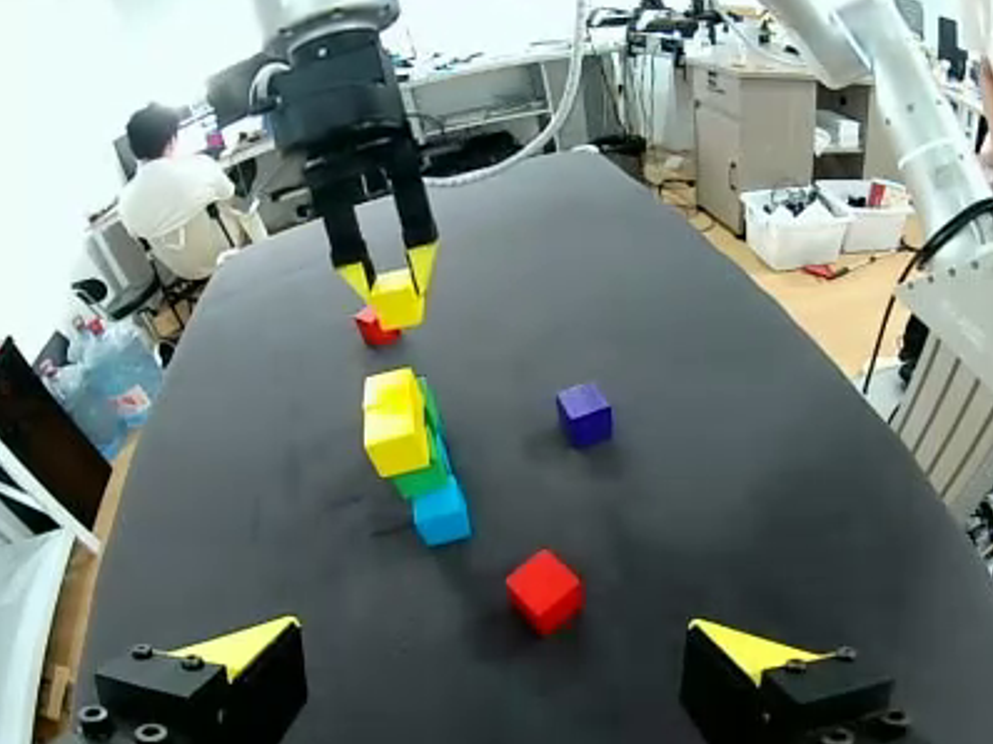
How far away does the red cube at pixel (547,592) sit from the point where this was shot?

I'd estimate 0.272 m.

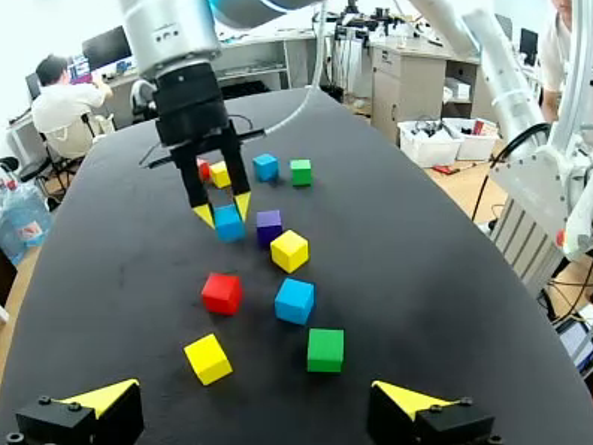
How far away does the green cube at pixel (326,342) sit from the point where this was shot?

I'd estimate 0.261 m.

